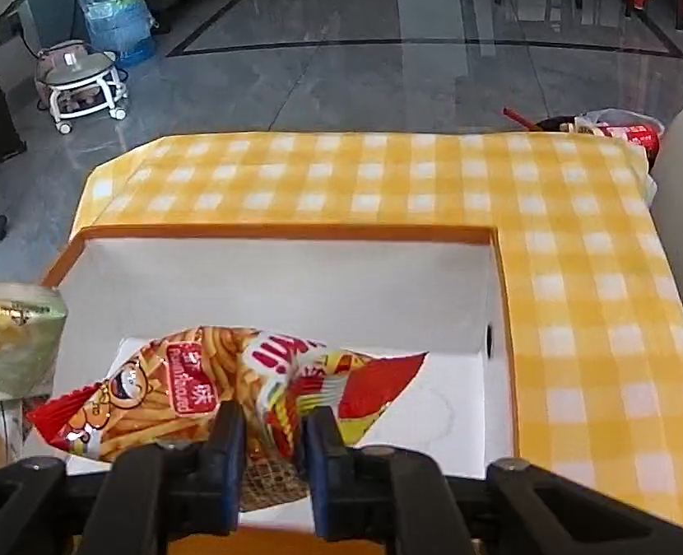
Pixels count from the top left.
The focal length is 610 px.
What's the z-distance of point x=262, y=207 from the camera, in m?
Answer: 0.626 m or so.
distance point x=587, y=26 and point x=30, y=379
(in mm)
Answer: Roughly 2610 mm in a straight line.
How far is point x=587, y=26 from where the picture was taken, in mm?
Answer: Approximately 2280 mm.
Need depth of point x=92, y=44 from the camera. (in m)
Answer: It's about 2.232 m away.
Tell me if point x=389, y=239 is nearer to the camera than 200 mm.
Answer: no
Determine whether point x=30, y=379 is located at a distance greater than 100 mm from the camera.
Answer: yes
